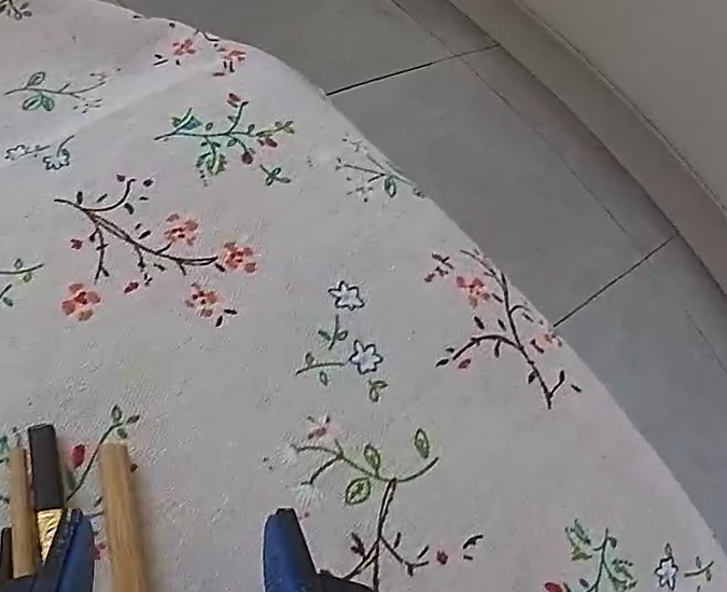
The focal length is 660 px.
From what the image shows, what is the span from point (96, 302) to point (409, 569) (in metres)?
0.105

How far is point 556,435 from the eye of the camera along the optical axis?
18.1 centimetres

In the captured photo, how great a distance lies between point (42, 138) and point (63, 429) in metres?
0.099

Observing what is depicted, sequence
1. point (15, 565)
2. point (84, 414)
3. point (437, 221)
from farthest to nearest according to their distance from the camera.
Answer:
point (437, 221), point (84, 414), point (15, 565)

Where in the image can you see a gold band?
[51, 524]

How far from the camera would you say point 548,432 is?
0.181 metres

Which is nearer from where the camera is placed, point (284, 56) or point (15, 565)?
point (15, 565)

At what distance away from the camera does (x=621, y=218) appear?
2.138 ft

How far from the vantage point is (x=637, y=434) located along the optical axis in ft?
0.629

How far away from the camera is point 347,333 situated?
0.586 ft

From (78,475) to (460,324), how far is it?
0.111 meters

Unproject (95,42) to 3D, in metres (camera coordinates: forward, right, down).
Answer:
(0.222, -0.094, -0.097)

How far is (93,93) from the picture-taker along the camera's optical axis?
20.6cm

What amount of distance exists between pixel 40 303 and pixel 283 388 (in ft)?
0.222

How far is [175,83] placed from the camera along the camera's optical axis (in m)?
0.215

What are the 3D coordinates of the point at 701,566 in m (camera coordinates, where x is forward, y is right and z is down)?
(0.174, 0.109, 0.076)

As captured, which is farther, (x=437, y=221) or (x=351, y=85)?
(x=351, y=85)

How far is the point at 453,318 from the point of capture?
0.190 m
